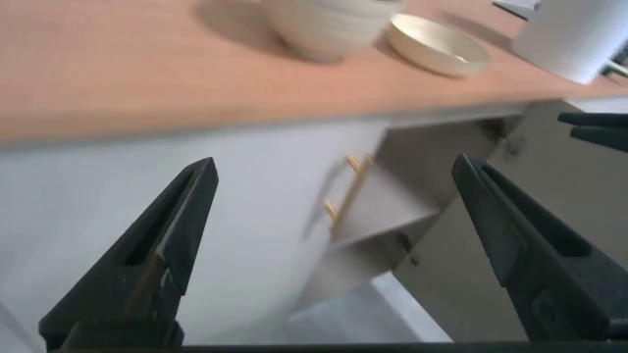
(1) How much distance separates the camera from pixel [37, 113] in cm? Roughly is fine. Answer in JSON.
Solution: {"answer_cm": 15}
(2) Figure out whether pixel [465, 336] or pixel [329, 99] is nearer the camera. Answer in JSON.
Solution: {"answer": "pixel [329, 99]"}
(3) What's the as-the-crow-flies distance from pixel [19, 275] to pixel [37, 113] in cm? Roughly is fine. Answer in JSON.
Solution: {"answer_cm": 12}
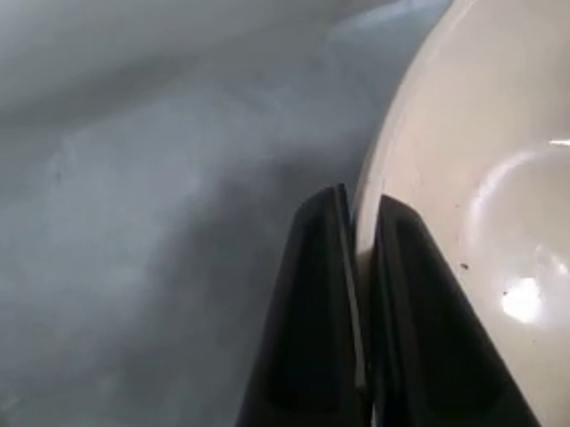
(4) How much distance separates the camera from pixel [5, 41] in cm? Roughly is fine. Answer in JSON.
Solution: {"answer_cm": 30}
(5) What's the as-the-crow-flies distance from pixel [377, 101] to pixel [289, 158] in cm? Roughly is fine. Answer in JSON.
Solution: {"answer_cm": 10}
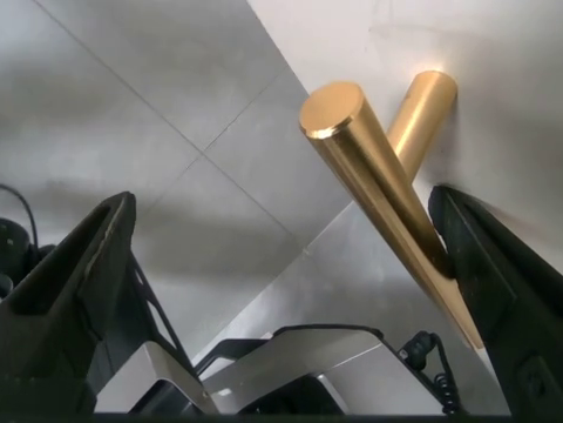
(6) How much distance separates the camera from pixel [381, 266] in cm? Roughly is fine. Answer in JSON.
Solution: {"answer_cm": 79}
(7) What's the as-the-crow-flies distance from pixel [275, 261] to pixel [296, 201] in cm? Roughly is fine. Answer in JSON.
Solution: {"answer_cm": 16}
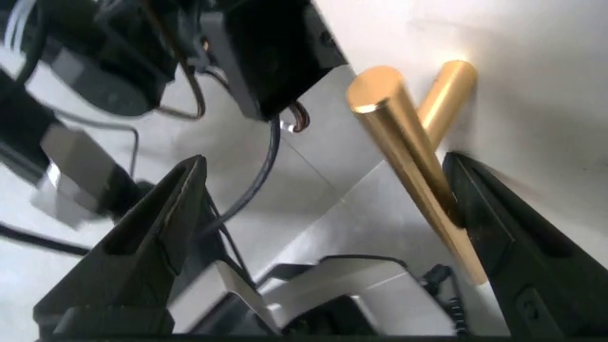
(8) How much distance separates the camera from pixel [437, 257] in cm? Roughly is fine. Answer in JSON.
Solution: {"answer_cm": 70}
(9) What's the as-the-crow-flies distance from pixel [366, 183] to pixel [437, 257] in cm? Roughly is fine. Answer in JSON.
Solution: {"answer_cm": 27}
